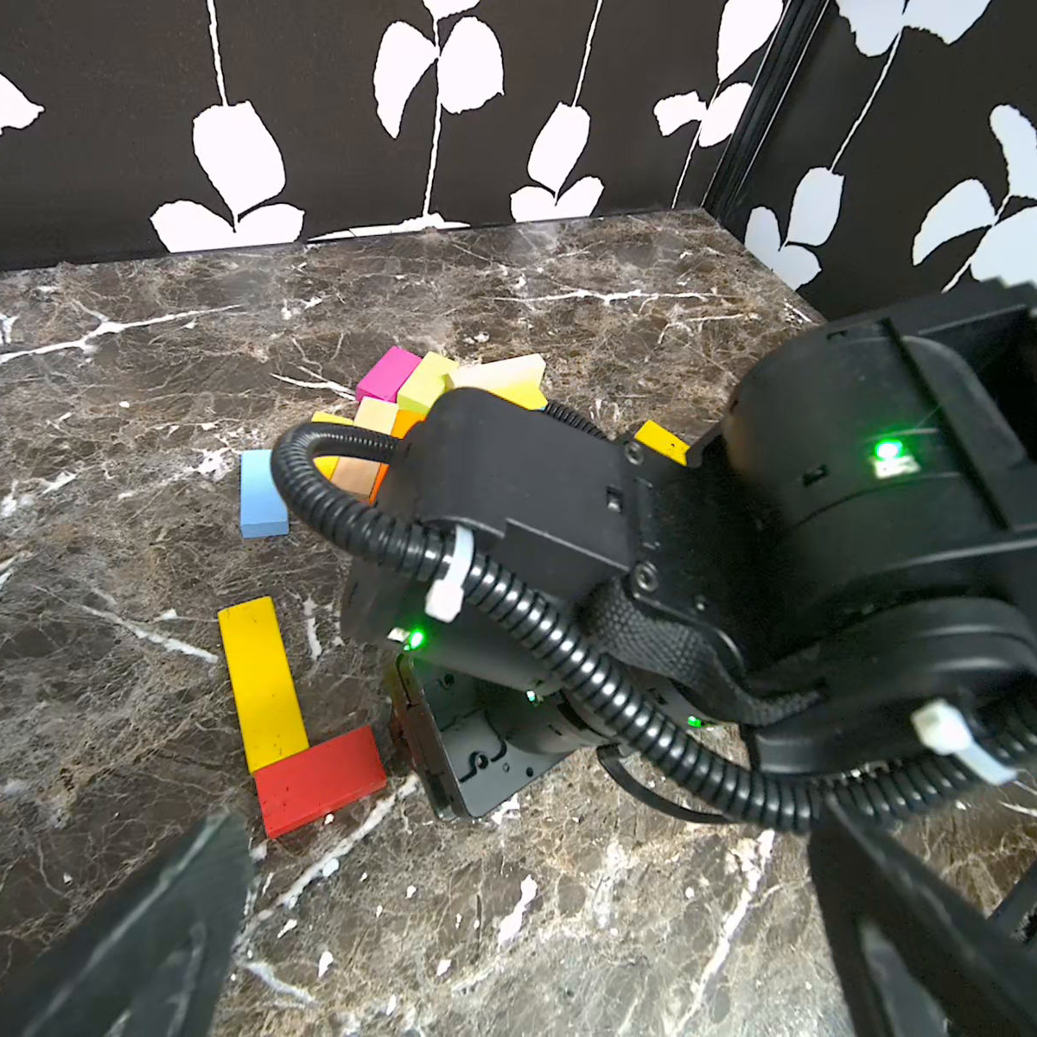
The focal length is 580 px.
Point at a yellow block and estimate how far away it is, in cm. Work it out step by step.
Position in the image: (261, 678)
Endpoints: (240, 604), (278, 759)
Size in the image = sqrt((278 - 240)^2 + (759 - 604)^2) = 160 px
Actual size: about 8.8 cm
Distance from the camera = focal length * actual size / size in the image = 580 * 8.8 / 160 = 31.9 cm
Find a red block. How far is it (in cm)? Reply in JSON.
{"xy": [313, 783], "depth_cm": 29.4}
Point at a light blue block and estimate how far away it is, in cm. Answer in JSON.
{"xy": [267, 524], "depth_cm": 37.8}
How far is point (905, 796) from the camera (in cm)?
11.7
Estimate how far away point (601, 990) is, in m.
0.282
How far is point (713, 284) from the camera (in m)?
0.719
